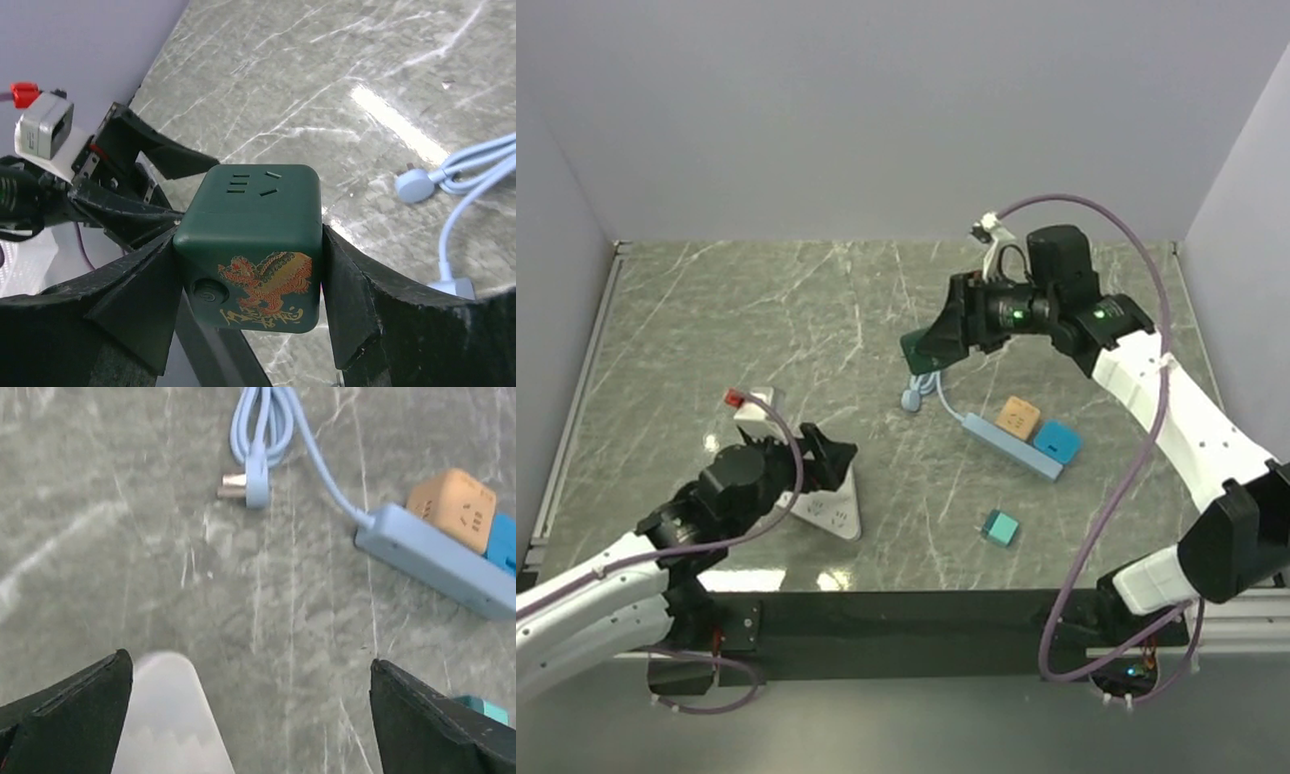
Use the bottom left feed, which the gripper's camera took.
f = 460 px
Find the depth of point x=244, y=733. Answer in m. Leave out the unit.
0.279
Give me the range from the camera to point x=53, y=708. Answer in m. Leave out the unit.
0.097
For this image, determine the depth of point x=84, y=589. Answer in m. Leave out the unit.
0.269
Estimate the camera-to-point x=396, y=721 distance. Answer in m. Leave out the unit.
0.116
